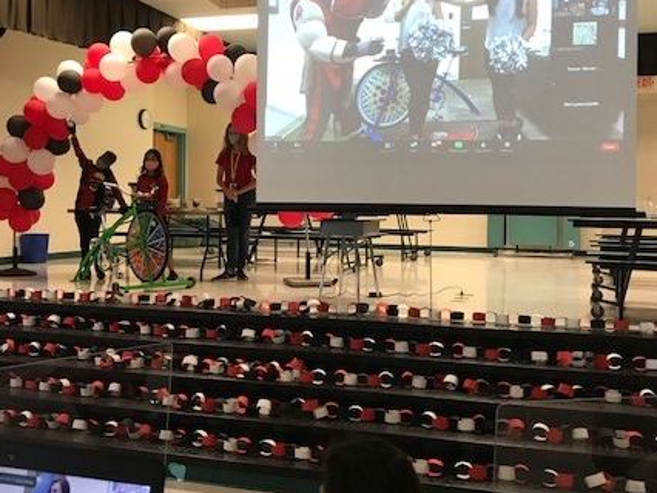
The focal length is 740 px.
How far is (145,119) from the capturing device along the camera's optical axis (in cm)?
1070

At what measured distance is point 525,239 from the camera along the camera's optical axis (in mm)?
11191

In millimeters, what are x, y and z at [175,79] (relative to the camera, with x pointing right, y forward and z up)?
(-1141, 5452, 1245)

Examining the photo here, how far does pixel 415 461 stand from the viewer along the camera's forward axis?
3.59 metres

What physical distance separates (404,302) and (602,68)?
7.64 feet

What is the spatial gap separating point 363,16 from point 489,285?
354 centimetres

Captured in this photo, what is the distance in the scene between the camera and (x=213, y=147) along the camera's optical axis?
12026 mm

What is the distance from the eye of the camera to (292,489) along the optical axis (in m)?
3.70

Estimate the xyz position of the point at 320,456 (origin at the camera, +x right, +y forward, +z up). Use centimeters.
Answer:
(-4, 372, -104)

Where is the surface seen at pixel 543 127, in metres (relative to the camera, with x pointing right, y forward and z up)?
(1.01, 3.48, 0.56)

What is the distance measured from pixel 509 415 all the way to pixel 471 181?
2.17 m

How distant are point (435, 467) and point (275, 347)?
3.63 ft

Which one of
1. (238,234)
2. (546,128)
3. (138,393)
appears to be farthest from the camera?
(238,234)

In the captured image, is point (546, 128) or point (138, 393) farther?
point (546, 128)

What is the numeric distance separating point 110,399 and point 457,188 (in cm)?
239

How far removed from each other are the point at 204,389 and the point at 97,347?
2.82 feet

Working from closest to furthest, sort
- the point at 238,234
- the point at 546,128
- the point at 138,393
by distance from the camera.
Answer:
the point at 138,393 → the point at 546,128 → the point at 238,234

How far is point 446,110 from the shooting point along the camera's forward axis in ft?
11.9

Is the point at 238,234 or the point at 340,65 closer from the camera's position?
the point at 340,65

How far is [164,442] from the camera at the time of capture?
1.41m

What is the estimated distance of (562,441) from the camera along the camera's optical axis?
5.82ft

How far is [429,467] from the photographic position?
3532 mm

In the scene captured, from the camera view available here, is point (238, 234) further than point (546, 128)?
Yes
